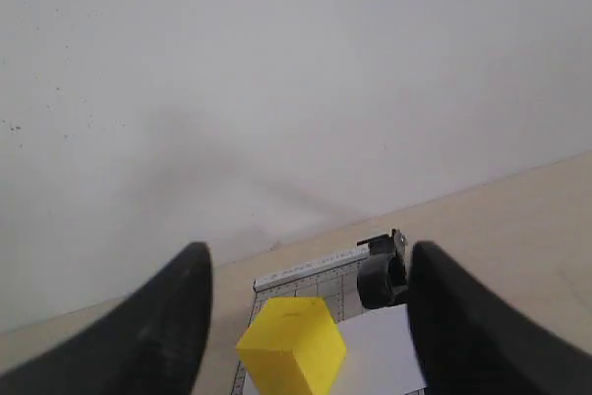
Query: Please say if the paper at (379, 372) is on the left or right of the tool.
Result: Right
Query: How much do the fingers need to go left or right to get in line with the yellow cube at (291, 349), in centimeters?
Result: Left: 1.4 cm
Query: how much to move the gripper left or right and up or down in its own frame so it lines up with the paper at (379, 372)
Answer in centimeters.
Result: Right: 5.7 cm and down: 24.5 cm
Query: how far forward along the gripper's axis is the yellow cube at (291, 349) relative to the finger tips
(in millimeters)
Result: 202 mm
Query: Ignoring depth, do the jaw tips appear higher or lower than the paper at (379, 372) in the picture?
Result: Higher
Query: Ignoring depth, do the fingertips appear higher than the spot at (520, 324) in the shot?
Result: Yes
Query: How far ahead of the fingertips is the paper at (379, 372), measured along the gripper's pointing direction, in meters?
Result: 0.212 m
